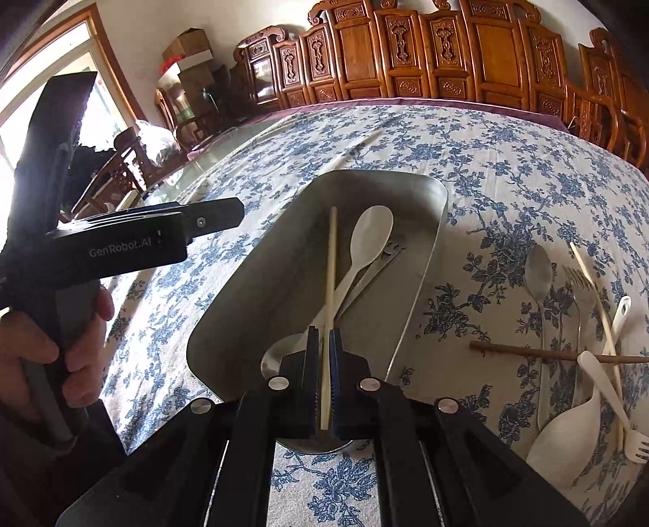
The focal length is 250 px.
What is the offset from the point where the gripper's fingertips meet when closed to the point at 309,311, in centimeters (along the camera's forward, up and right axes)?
(6.9, 0.6, -1.2)

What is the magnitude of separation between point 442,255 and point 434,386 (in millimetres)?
110

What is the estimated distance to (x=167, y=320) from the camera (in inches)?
9.42

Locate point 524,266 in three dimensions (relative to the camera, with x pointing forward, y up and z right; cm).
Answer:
(16.2, 0.7, 17.1)

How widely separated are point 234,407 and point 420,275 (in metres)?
0.163

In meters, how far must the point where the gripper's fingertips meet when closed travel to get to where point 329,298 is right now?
0.054

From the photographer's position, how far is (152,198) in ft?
1.962

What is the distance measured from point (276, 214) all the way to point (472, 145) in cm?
31.4

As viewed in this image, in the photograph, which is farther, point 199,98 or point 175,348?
point 199,98

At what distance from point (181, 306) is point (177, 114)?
187.7 centimetres

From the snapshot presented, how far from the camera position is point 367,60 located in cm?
90.6

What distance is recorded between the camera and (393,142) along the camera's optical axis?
35.7 centimetres

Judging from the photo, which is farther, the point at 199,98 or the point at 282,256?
the point at 199,98

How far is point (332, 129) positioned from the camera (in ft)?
1.538

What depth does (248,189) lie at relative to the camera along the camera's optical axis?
38.1cm

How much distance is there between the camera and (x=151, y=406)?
0.565ft

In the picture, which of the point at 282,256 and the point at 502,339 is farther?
the point at 282,256

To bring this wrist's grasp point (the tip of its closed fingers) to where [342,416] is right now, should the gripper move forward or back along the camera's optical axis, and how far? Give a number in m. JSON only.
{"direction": "back", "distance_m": 0.061}

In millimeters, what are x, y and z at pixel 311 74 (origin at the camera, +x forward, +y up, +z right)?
(1107, 1155, -66)

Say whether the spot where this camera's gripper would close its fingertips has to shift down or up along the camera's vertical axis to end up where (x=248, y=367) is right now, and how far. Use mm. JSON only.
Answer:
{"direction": "down", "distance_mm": 37}

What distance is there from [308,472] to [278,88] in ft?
5.841

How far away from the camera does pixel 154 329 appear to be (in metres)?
0.237

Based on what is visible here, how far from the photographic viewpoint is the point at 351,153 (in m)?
0.358

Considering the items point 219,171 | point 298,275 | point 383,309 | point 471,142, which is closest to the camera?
point 383,309

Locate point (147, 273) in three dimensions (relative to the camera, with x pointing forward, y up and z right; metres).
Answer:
(0.318, 0.001, -0.271)

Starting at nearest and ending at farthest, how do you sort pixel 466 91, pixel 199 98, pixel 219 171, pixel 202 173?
1. pixel 219 171
2. pixel 202 173
3. pixel 466 91
4. pixel 199 98

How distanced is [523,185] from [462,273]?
6.99 inches
